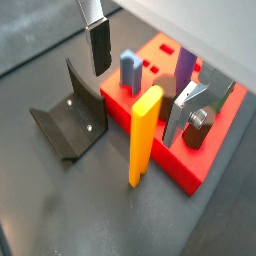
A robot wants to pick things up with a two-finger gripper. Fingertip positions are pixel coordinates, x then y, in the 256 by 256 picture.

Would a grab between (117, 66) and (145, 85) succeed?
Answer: Yes

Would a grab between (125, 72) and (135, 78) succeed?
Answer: No

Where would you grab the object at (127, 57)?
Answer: [[111, 67], [151, 83]]

